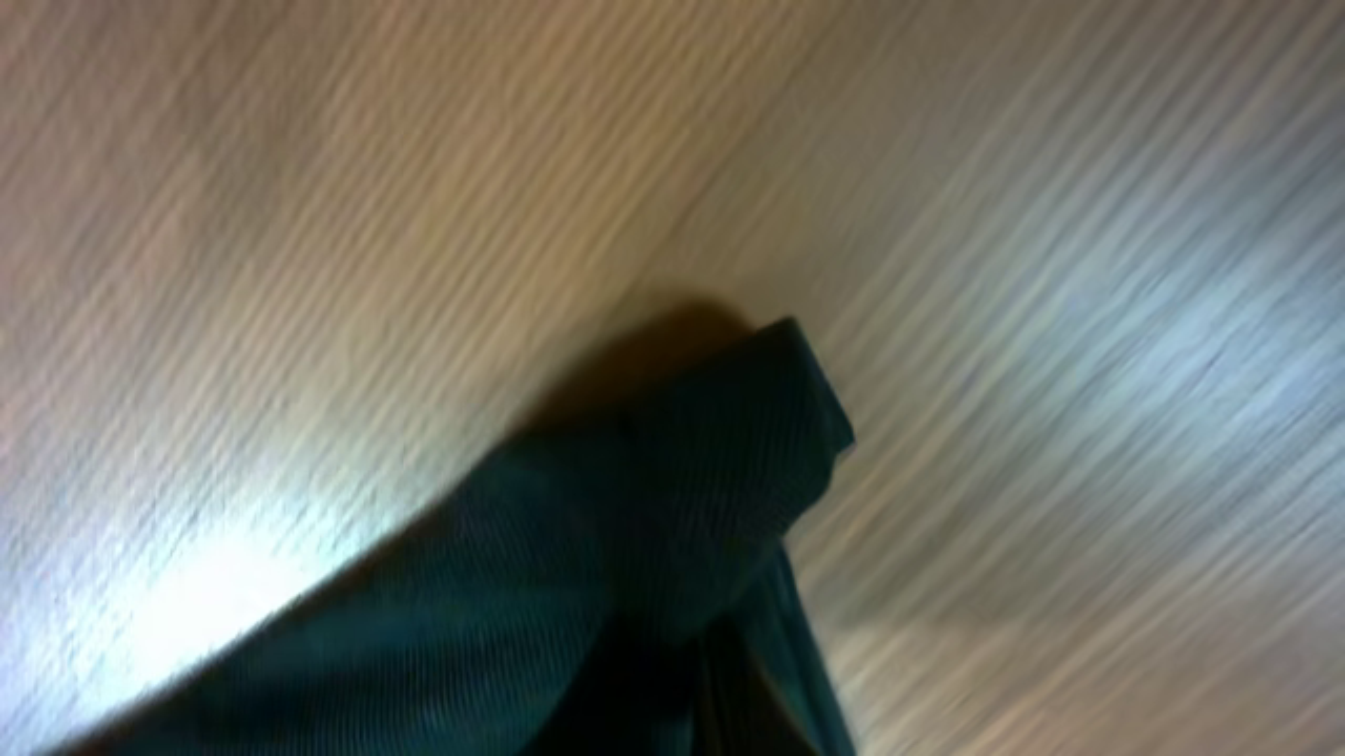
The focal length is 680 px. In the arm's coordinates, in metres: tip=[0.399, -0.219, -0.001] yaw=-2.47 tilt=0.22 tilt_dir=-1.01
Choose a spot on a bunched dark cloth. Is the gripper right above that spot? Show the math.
Bunched dark cloth: pixel (629, 568)
Going straight down, the gripper lands at: (664, 605)
Offset right in the picture ≈ -0.005 m
Offset up in the picture ≈ 0.009 m
Picture right, in the arm's axes = (cos(yaw), sin(yaw)) = (cos(-2.47), sin(-2.47)) = (-0.783, -0.622)
Picture up, in the arm's axes = (-sin(yaw), cos(yaw)) = (0.622, -0.783)
Move = offset right * picture right + offset up * picture up = -0.005 * (-0.783, -0.622) + 0.009 * (0.622, -0.783) = (0.010, -0.004) m
Target = tip + move = (0.399, -0.219) + (0.010, -0.004) = (0.409, -0.223) m
Length of the move = sqrt(0.010^2 + (-0.004)^2) = 0.011 m
Lined up (within 0.02 m)? 0.011 < 0.02, so yes
